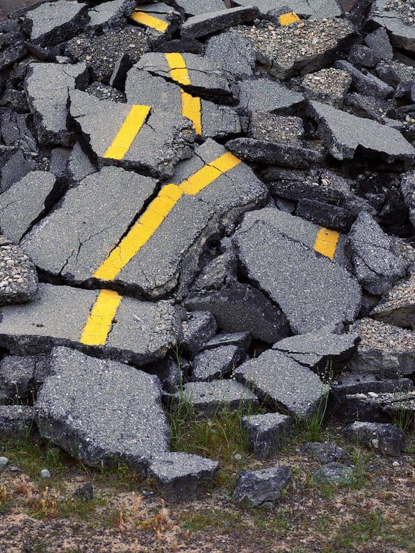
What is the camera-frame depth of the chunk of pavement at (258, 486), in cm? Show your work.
Edge pixels: (234, 489), (290, 481)
Actual size parallel to the image plane ~ 32.2 cm
Size in pixels = sqrt((290 - 234)**2 + (489 - 481)**2) = 57 px
Focal length ~ 640 px
Distance = focal length * actual size / size in pixels = 640 * 32.2 / 57 = 361.5 cm
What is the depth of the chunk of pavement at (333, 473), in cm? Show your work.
Edge pixels: (312, 474), (354, 479)
Actual size parallel to the image plane ~ 25.3 cm
Size in pixels = sqrt((354 - 312)**2 + (479 - 474)**2) = 42 px
Distance = focal length * actual size / size in pixels = 640 * 25.3 / 42 = 385.5 cm
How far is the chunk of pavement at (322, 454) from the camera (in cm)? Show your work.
Edge pixels: (302, 453), (348, 453)
Actual size parallel to the image plane ~ 29.3 cm
Size in pixels = 348 - 302 = 46 px
Distance = focal length * actual size / size in pixels = 640 * 29.3 / 46 = 407.7 cm
